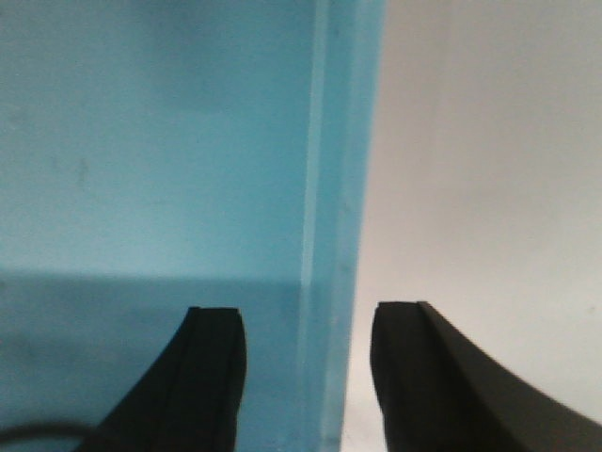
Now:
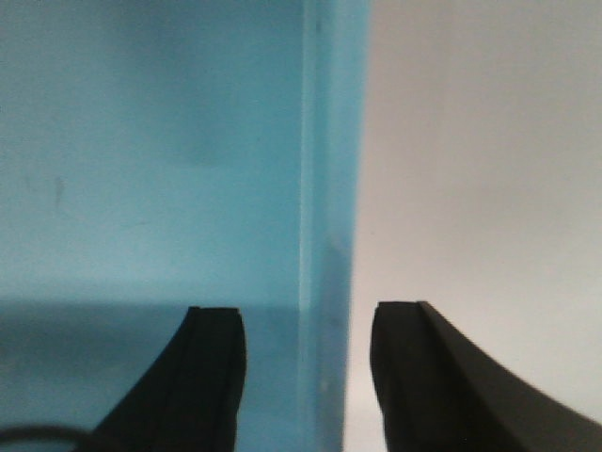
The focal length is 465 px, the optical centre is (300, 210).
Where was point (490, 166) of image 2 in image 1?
[482, 169]
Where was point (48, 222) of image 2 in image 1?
[75, 211]
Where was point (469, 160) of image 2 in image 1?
[463, 164]
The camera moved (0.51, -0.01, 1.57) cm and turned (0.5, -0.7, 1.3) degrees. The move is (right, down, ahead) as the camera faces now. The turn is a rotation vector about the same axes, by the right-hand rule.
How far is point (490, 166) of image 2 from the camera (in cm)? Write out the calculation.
Match in image 1: (482, 169)
Lens distortion: small
Without the rotation = (482, 169) rotated by (-0.5, 0.7, -1.3) degrees = (488, 169)
Parallax in y = 169 - 166 = 3 px, too small to triangulate
Depth by eye: about 17.1 cm
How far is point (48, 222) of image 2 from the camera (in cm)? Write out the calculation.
Match in image 1: (75, 211)
Lens distortion: small
Without the rotation = (75, 211) rotated by (-0.5, 0.7, -1.3) degrees = (82, 220)
Parallax in x = 82 - 48 = 34 px
Pixels from centre = 82 - 300 = -218 px
Depth = (focal length * move right - pixels from centre * move ahead) / parallax = (465 * 0.51 - (-218) * 1.57) / 34 = (237.15 - (-342.26)) / 34 = 579.41 / 34 = 17.0 cm
